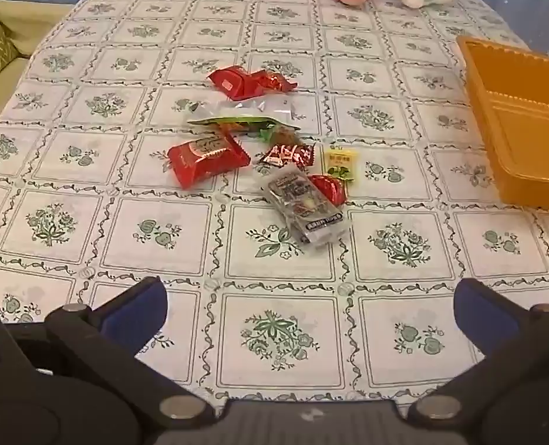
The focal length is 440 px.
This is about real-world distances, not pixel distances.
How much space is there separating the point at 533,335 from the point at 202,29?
609 mm

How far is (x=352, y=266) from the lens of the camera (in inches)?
13.60

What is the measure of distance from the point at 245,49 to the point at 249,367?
0.418 metres

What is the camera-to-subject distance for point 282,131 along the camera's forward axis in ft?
1.355

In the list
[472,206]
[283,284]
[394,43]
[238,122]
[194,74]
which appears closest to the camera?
[283,284]

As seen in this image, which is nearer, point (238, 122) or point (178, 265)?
point (178, 265)

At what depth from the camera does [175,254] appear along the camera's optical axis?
1.128ft

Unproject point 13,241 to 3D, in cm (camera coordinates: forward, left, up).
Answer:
(33.6, 22.9, -2.2)

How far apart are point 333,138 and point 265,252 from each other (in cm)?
16.1

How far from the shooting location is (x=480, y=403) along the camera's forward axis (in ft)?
0.202

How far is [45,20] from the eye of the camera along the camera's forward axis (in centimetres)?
104.1

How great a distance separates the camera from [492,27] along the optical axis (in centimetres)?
67.6

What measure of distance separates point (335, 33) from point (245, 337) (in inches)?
18.57

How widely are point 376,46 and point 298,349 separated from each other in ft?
1.494

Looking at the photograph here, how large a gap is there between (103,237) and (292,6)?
19.62 inches

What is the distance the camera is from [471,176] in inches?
16.46

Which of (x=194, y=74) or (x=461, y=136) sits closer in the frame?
(x=461, y=136)

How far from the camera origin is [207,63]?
0.525 metres

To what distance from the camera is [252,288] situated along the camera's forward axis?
1.079 ft

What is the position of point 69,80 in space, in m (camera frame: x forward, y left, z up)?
(0.487, 0.260, 0.170)

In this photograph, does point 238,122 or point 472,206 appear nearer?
point 472,206

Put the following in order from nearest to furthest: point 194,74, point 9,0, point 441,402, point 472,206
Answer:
1. point 441,402
2. point 472,206
3. point 194,74
4. point 9,0

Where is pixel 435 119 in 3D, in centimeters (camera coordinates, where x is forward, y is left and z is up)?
(47.6, -18.6, 11.8)
